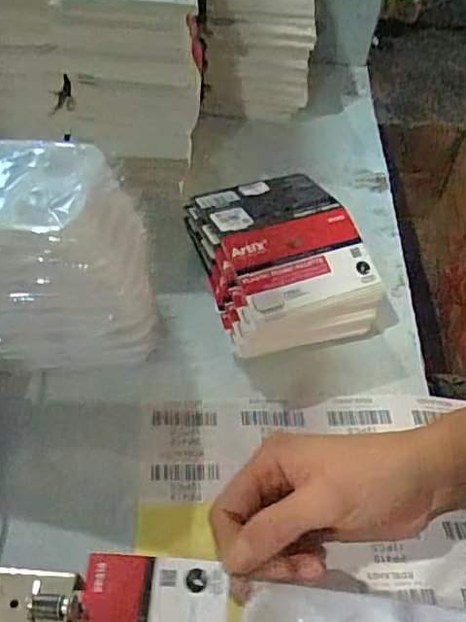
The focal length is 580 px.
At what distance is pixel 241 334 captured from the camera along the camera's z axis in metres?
0.407

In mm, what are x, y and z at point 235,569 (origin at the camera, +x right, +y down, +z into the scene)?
(1, 115, 252)

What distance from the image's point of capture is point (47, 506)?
339mm

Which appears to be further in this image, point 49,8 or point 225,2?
point 225,2

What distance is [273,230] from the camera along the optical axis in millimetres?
422

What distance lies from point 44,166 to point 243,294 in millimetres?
148

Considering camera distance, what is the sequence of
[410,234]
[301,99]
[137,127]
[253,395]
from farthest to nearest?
[410,234], [301,99], [137,127], [253,395]

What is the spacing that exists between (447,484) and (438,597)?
0.308ft

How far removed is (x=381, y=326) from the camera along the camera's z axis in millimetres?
454

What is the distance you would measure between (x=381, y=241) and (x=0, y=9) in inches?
13.95

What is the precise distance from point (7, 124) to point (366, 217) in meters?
0.327

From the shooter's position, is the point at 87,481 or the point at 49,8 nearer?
the point at 87,481

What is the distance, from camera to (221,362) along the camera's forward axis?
16.49 inches

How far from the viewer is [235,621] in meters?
0.240

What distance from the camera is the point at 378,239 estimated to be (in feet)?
1.715

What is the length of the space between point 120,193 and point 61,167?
0.044 metres

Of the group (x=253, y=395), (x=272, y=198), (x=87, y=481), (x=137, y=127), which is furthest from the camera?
(x=137, y=127)

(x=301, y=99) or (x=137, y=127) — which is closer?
(x=137, y=127)

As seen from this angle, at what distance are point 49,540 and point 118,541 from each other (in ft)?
0.130

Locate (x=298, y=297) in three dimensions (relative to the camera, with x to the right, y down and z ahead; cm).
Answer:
(4.5, -0.8, 40.3)

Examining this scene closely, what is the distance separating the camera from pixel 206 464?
1.198 ft

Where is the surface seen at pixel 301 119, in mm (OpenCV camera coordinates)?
(71, -200, 632)

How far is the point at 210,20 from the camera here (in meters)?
0.566
